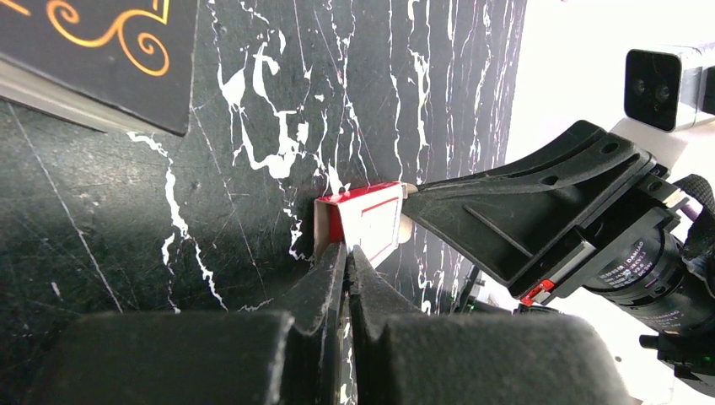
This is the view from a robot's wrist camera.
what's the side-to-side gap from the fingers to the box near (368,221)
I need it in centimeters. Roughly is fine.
1 cm right
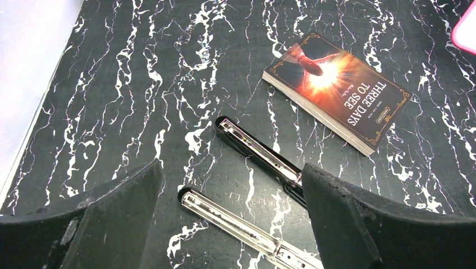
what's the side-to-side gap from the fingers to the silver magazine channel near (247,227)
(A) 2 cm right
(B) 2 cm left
(A)
